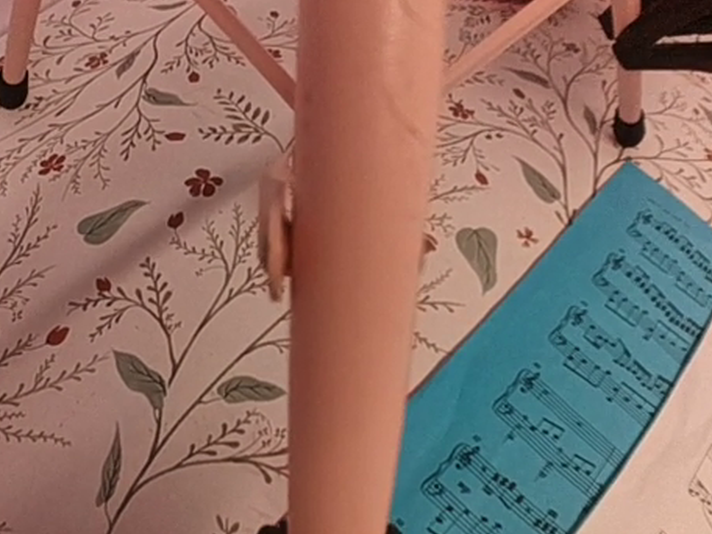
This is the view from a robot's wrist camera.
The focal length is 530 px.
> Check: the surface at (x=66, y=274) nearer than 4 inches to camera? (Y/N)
N
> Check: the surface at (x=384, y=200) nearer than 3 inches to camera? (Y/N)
Y
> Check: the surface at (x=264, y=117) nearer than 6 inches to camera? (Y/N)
N
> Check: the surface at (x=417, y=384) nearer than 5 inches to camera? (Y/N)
N
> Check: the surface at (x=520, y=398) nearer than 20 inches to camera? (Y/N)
Y
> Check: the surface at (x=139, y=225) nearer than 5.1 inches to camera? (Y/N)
N
